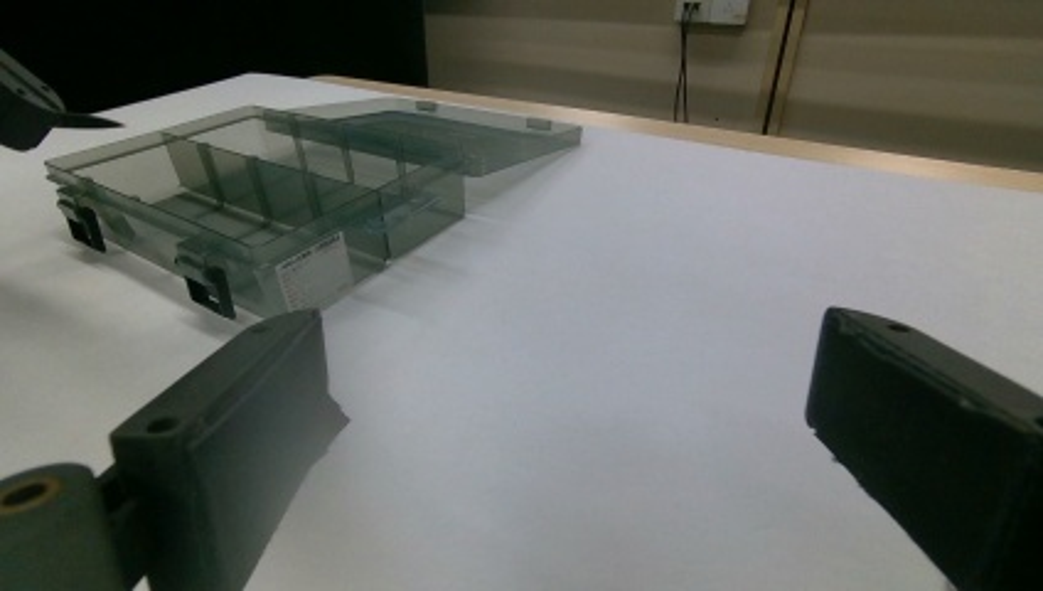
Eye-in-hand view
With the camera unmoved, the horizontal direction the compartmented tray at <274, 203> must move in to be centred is right.
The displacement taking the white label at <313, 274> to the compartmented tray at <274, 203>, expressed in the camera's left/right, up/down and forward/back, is 5.1 cm left, 4.3 cm up and 7.4 cm forward.
